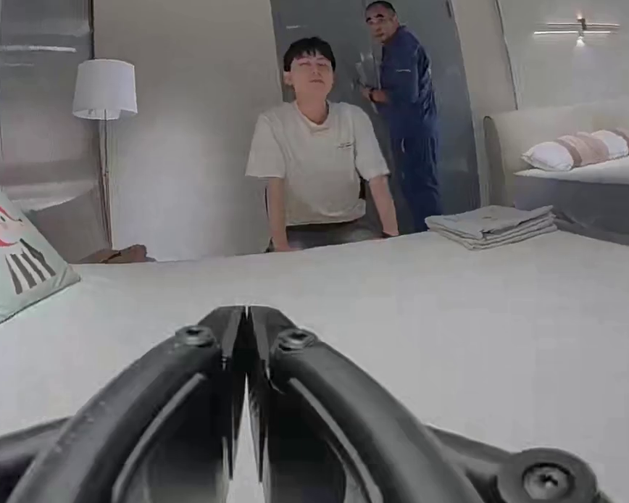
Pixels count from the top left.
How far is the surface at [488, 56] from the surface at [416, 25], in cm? 65.0cm.
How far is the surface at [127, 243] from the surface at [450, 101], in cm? 257.8cm.
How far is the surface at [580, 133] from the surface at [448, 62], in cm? 120.2cm.
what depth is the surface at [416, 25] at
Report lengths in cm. 271.9cm.
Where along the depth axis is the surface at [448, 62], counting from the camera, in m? 2.811m.
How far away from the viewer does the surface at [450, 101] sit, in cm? 287.6cm.
